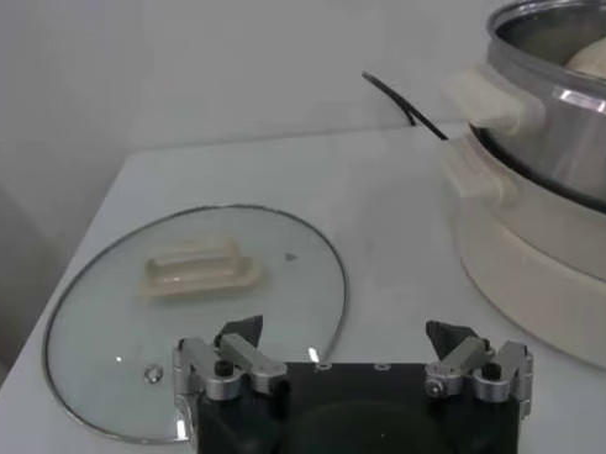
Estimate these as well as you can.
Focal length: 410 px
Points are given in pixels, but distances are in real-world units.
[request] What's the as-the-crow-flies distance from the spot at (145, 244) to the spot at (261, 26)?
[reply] About 0.331 m
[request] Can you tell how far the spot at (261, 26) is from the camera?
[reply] About 0.558 m
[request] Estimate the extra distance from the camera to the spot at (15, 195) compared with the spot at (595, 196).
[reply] About 0.423 m
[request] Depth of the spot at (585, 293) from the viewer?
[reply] About 0.292 m
